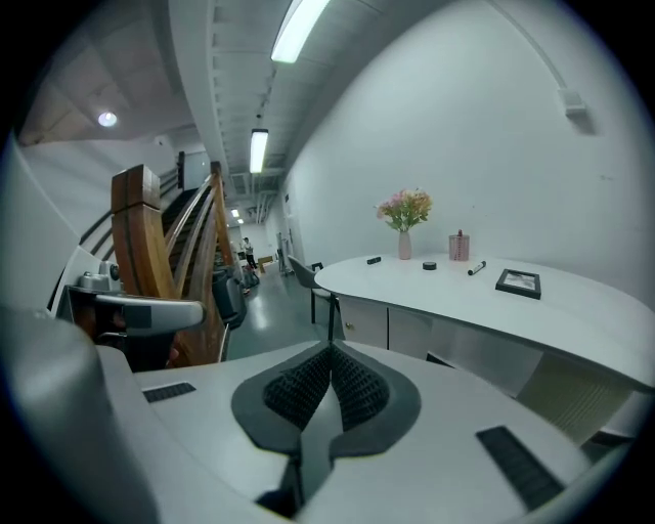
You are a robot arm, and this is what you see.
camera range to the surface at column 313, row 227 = 222 centimetres
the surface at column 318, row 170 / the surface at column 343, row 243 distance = 98 centimetres
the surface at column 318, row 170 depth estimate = 173 centimetres
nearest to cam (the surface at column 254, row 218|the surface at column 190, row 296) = the surface at column 190, row 296
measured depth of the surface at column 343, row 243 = 157 centimetres
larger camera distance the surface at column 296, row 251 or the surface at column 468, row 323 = the surface at column 296, row 251
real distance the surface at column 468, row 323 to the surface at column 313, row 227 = 215 centimetres
